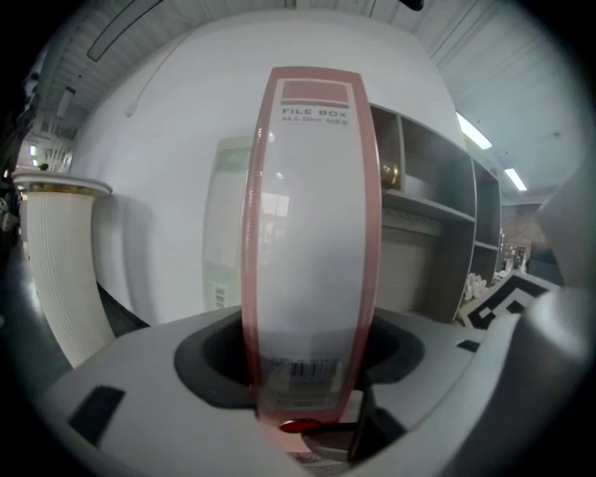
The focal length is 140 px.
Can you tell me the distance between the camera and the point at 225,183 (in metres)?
0.119

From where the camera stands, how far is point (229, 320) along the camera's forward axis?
7.6 centimetres

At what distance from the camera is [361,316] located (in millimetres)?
73

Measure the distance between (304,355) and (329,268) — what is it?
59 millimetres

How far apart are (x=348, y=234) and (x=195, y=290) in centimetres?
56.0

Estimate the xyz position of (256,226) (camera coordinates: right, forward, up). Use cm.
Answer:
(-2.4, 7.7, 0.6)

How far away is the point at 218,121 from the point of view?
369 mm

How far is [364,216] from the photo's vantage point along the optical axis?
7.5cm

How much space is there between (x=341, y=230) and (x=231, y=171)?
11.3 centimetres

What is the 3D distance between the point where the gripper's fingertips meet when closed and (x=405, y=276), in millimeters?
446

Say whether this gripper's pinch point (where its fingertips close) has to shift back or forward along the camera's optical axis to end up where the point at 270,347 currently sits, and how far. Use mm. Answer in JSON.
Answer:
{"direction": "back", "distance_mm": 36}

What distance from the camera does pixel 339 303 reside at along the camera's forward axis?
0.242 ft

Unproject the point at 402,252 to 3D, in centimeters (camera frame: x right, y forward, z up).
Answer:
(32.2, 38.3, -4.6)

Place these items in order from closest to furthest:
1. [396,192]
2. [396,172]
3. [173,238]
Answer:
[396,172], [396,192], [173,238]

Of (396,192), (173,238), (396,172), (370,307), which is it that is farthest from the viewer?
(173,238)

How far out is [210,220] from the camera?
0.124 metres

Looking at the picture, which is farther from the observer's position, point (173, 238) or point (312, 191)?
point (173, 238)

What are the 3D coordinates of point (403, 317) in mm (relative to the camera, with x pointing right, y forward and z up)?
(66, 71, -51)

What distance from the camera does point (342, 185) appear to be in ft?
0.246

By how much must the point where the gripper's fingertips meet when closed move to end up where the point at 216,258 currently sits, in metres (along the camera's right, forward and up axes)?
(-0.090, 0.016, 0.032)

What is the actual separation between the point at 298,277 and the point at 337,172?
0.207 feet

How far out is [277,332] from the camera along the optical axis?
7.4 cm

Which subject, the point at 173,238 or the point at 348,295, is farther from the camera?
the point at 173,238

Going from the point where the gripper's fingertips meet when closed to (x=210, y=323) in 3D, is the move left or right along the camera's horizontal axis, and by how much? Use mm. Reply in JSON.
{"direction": "left", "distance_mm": 59}

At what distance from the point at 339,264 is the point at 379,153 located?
16.13 inches

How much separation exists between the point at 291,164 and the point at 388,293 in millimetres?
490

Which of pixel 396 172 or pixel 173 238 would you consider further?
pixel 173 238
